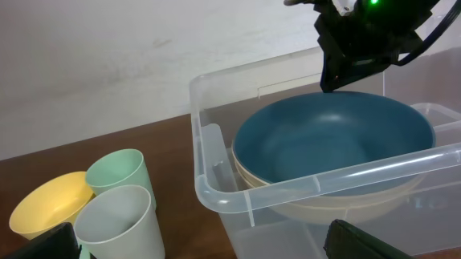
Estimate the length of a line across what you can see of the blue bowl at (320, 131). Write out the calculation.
Actual size ~ 20.6 cm
Edges: (233, 151), (415, 110)
Size in pixels = sqrt((415 - 233)**2 + (151 - 110)**2) = 187 px
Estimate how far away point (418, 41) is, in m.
0.258
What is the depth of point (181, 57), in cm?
55.8
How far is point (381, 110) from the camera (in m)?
0.321
